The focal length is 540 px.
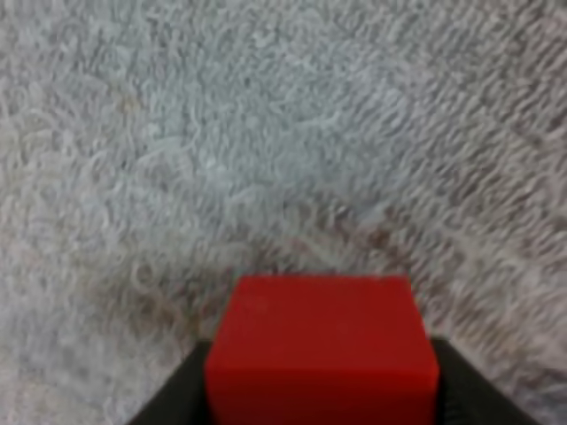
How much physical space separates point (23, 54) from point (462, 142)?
0.095 meters

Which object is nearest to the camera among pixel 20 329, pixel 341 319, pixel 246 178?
pixel 341 319

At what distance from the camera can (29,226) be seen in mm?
131

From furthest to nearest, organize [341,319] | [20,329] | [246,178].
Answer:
[20,329] > [246,178] > [341,319]

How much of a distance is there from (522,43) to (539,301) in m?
0.054

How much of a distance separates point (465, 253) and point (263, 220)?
0.045m

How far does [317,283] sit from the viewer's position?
0.117 meters

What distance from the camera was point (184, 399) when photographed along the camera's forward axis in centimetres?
8.5

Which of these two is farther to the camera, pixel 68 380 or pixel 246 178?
pixel 68 380

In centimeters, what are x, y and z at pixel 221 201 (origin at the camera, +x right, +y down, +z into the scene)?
(-1.6, -0.4, 12.2)

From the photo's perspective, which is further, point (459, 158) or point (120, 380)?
point (120, 380)

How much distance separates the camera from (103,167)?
0.124 metres

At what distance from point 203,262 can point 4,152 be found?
0.052 meters

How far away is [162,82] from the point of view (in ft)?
0.379

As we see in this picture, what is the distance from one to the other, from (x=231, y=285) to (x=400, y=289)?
0.131 ft

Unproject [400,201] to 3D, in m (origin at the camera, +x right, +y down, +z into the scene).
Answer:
(0.024, -0.004, 0.116)

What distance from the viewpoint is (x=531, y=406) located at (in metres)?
0.126

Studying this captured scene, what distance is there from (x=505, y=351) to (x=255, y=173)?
0.069 meters

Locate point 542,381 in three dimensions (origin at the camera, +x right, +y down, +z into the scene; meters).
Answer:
(0.057, 0.037, 0.124)

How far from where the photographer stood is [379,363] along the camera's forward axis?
0.288 ft

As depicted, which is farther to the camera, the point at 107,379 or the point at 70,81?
the point at 107,379

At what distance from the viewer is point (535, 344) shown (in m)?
0.122

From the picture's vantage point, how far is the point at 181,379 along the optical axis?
9.1 cm
